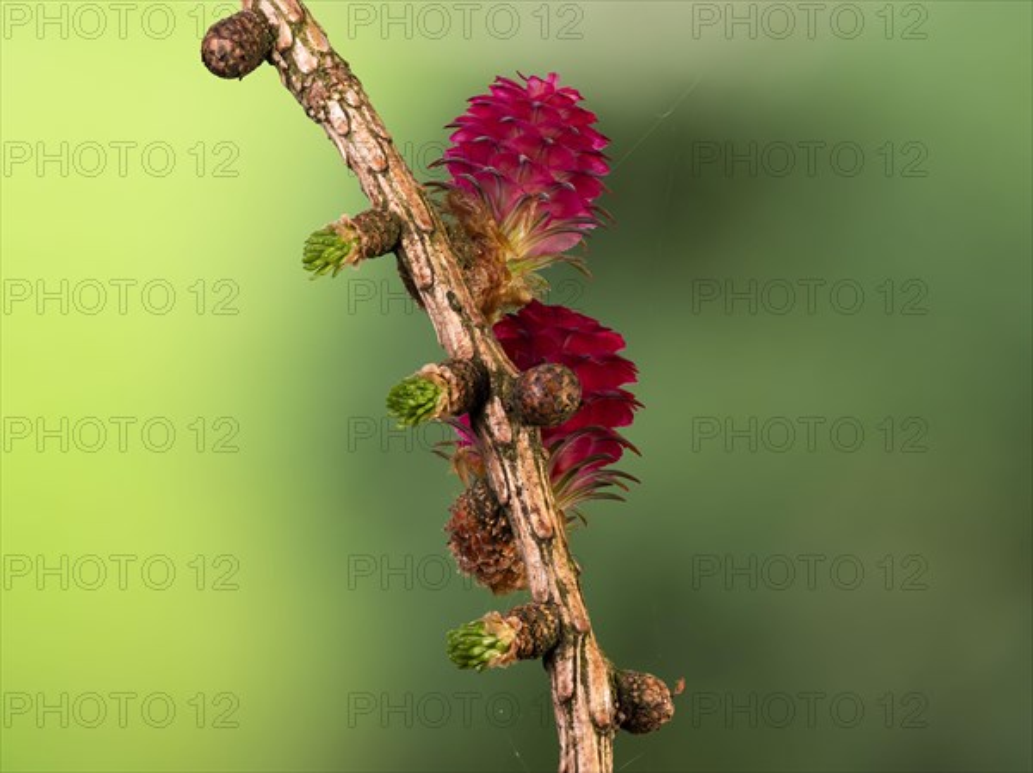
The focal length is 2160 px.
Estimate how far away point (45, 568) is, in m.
0.172
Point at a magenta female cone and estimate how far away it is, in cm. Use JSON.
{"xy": [529, 167], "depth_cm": 14.2}
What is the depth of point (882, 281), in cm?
16.8
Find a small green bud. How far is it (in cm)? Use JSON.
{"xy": [481, 643], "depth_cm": 13.0}
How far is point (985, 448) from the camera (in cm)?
16.8
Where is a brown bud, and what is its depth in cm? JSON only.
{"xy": [484, 541], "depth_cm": 14.1}
